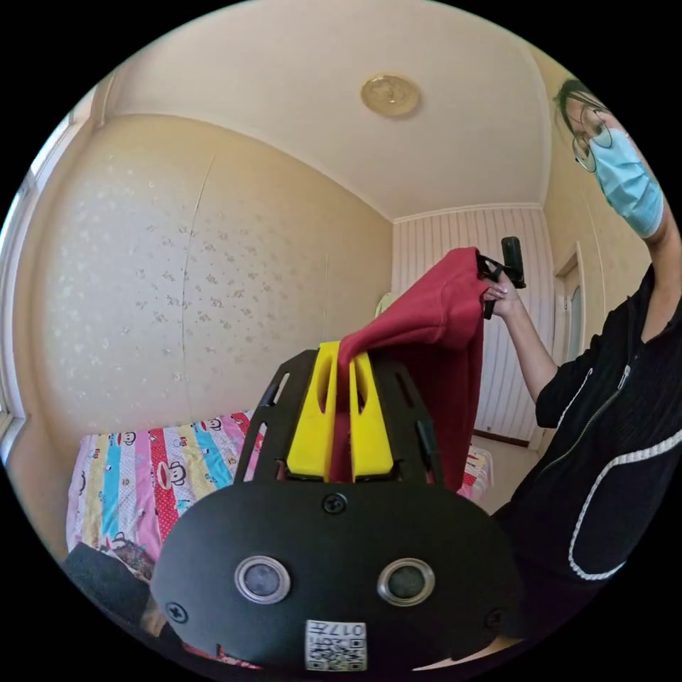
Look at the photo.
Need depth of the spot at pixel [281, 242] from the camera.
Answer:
~1.85 metres
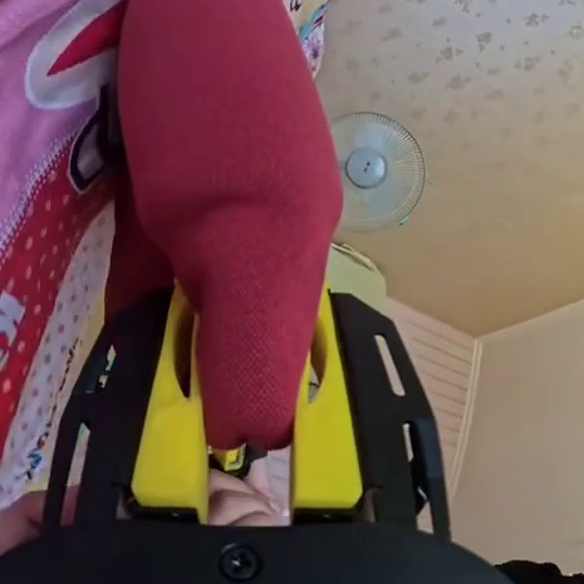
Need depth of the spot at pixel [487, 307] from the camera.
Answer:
~3.21 metres
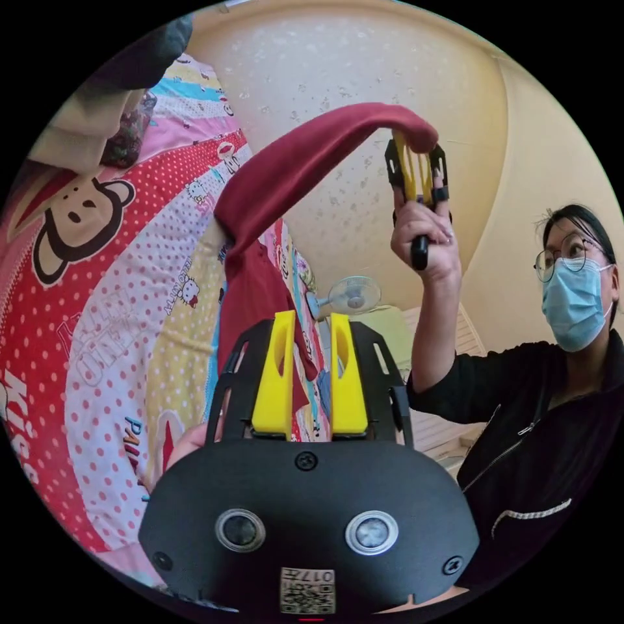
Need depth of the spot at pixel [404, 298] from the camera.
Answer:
~3.18 metres
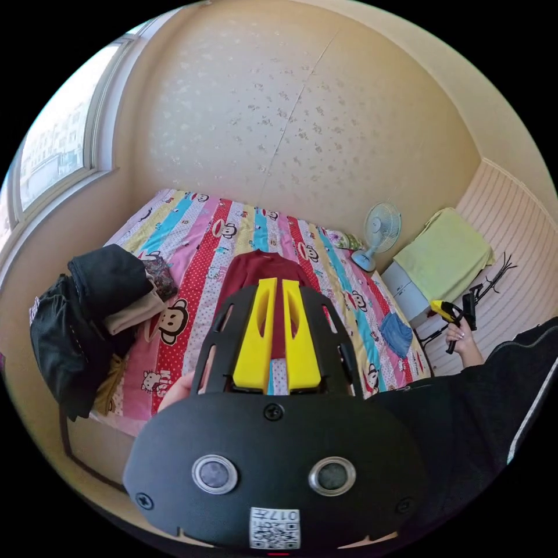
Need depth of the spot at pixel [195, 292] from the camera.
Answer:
~0.83 metres
